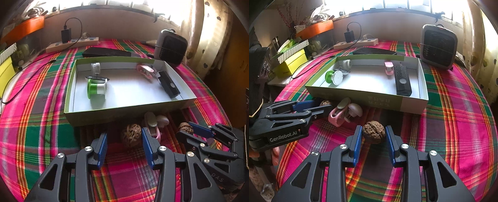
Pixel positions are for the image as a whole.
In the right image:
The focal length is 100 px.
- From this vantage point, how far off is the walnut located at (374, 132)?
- It's roughly 10.8 centimeters from the lens.
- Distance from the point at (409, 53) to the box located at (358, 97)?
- ~30.4 centimeters
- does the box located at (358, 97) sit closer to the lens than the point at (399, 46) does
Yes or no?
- yes
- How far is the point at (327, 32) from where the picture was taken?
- I'd estimate 46.3 centimeters.
